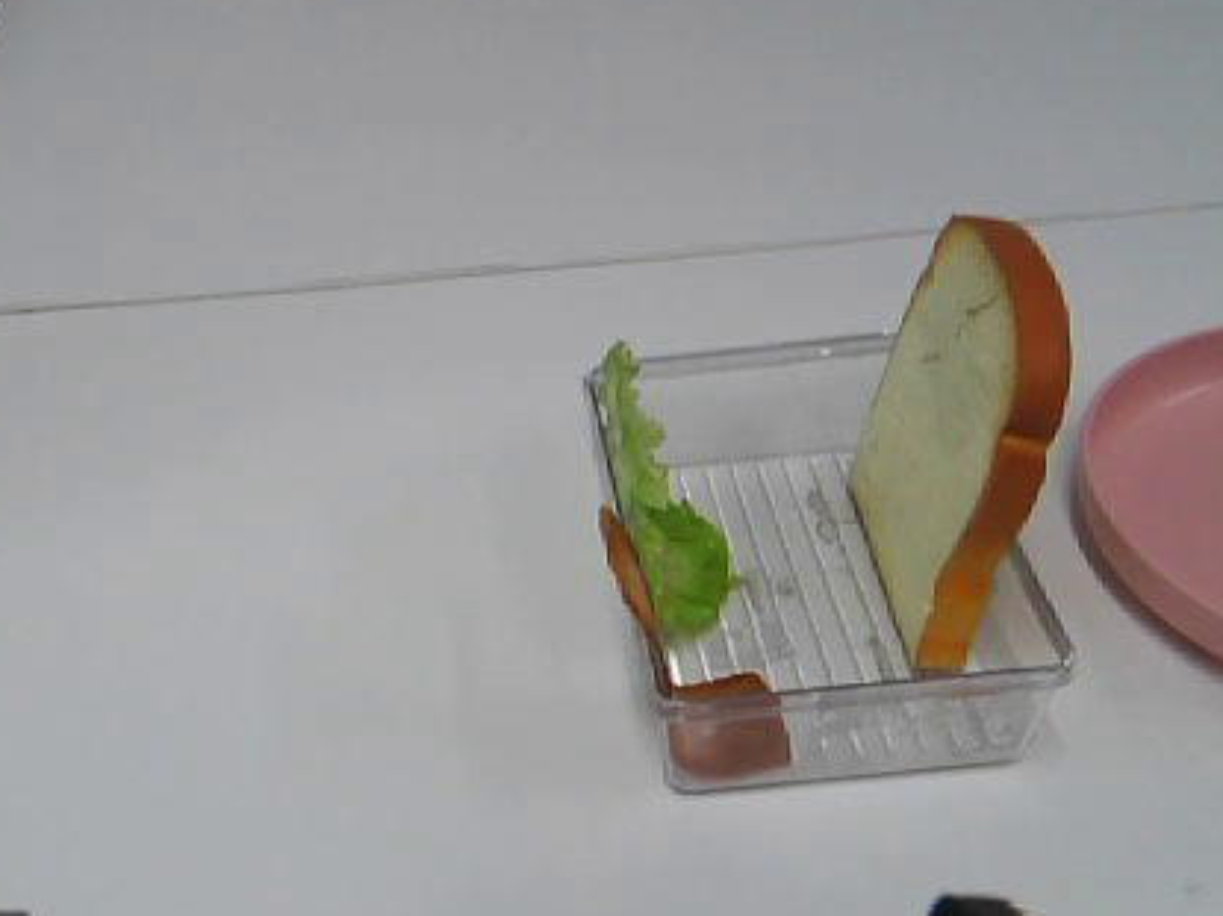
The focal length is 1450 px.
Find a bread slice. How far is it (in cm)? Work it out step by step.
Location: (973, 387)
Edges: (896, 626), (1027, 232)
Span in the image = √((1027 - 896)² + (626 - 232)²) = 415 px
Real span ≈ 14.4 cm
Distance from the camera = focal length · real span / span in the image = 1450 · 14.4 / 415 = 50.3 cm
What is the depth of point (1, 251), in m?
0.774
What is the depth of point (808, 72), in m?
0.872
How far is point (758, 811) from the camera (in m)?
0.487
